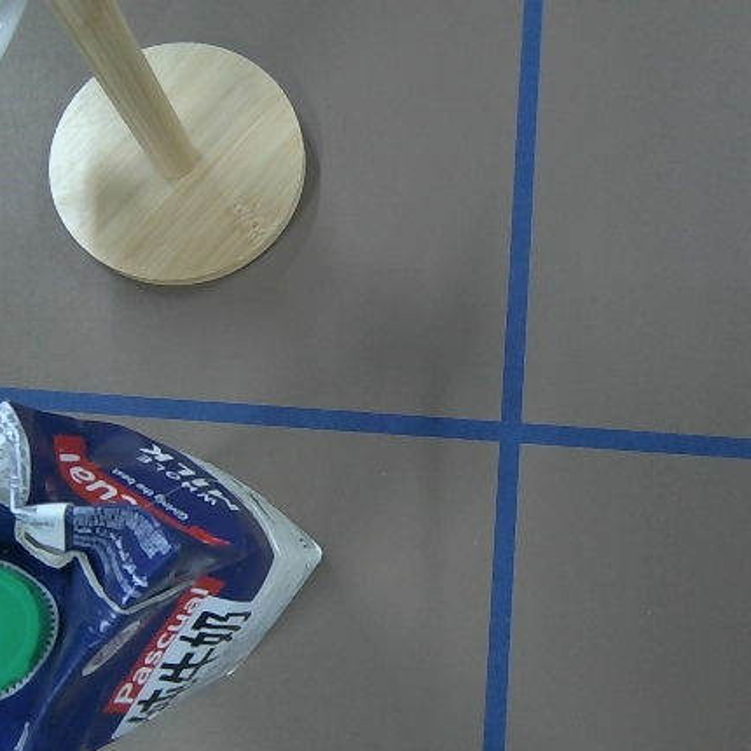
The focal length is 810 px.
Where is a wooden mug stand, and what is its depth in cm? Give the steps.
Location: (177, 149)
Edges: (53, 141), (303, 144)
Span in the image = √((303 − 53)² + (144 − 141)²) = 250 px
Physical span ≈ 12.6 cm
Distance from the camera = focal length × physical span ÷ span in the image = 810 × 12.6 ÷ 250 = 40.8 cm
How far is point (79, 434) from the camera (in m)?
0.237
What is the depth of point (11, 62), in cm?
42.8
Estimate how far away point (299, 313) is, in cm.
40.6
